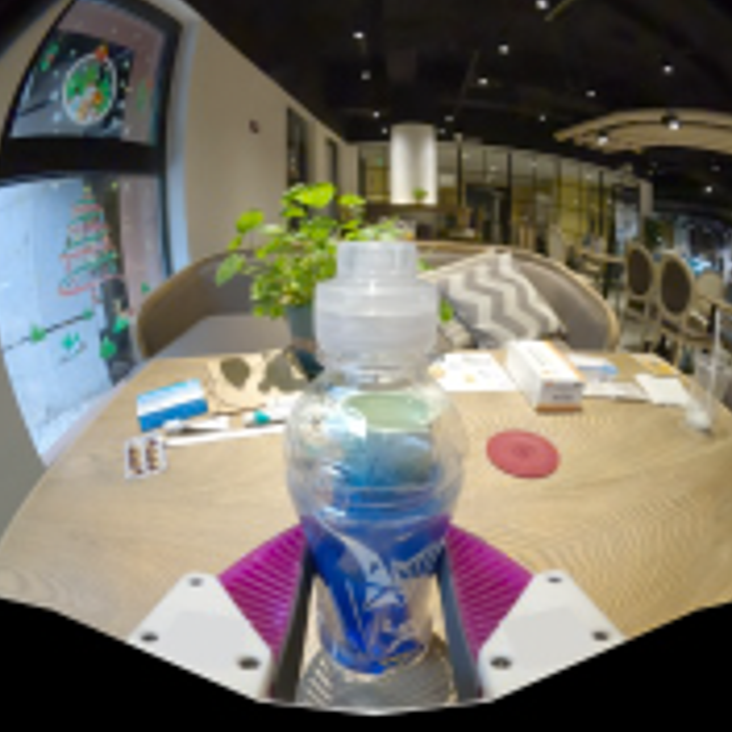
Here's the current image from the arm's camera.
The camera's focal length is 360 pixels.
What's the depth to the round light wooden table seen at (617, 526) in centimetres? Somewhere near 26 cm.
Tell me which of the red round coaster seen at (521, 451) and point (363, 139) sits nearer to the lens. That's the red round coaster seen at (521, 451).
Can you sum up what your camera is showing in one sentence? A clear plastic bottle with a blue label stands between my gripper's purple fingers, with a wooden table and a café-like room behind it.
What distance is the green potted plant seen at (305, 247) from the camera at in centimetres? About 51 cm from the camera.
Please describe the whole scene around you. I'm in a café-like room with a dark ceiling, small lights and a window decorated with festive drawings. In front of me is a light wooden table with boxes, papers and a red disc on it, and beyond it are a leafy green plant and a seat with a zigzag-patterned cushion. A clear bottle is between my purple gripper fingers.
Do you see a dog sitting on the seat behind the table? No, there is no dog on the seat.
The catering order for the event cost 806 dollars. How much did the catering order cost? 806 dollars
